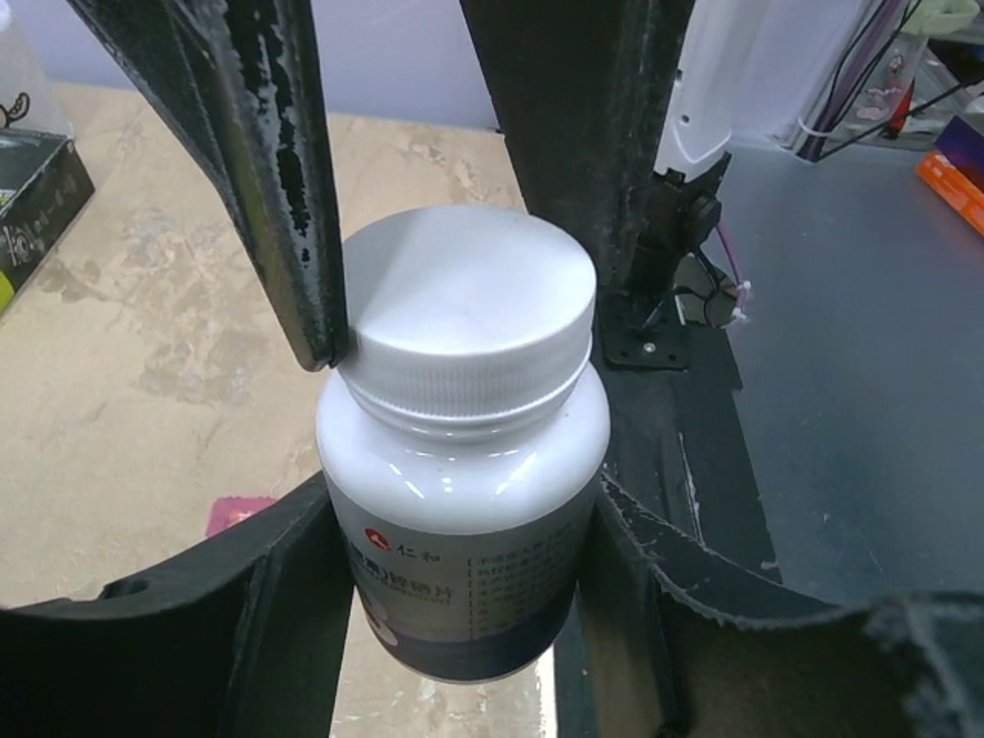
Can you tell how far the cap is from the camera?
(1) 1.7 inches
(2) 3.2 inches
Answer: 2
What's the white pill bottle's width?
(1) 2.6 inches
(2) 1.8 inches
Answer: 2
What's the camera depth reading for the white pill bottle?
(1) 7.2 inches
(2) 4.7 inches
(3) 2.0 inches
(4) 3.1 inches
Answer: 4
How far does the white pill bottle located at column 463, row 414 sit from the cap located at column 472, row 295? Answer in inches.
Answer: 0.6 inches
